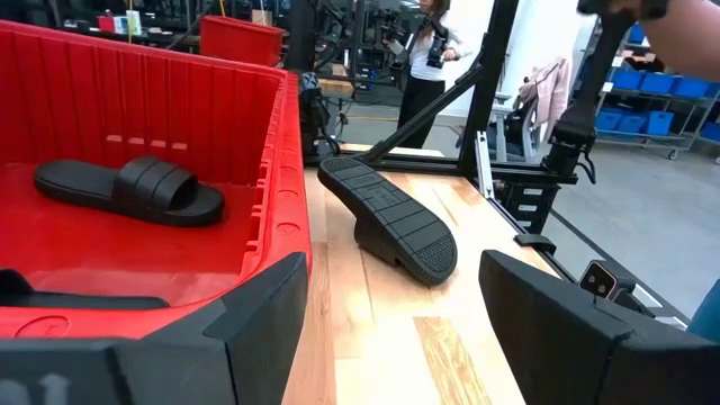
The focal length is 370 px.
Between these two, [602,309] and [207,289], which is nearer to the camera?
[602,309]

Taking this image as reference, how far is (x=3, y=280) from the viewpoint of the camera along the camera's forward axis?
27.8 centimetres

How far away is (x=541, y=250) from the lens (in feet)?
1.915

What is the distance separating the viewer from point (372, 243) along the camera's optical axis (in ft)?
1.644

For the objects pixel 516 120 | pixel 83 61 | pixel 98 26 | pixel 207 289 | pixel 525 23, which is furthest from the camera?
pixel 98 26

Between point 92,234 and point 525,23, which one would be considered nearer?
point 92,234

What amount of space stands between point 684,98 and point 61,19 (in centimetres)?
767.5

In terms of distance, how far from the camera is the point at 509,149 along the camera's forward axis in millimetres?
2306

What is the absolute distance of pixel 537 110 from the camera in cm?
216.9

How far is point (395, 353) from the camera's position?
1.169 ft

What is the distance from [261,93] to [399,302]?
38.1 cm

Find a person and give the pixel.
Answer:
[428, 45]

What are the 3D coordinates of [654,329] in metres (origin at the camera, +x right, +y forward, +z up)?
(0.049, 0.061, -0.021)

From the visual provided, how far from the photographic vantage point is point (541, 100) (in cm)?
209.9

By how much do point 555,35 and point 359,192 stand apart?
3.936m

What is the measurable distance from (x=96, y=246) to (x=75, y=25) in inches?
217.35

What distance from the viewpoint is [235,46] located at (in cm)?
219.6

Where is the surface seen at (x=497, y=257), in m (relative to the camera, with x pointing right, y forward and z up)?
(0.037, 0.100, -0.014)
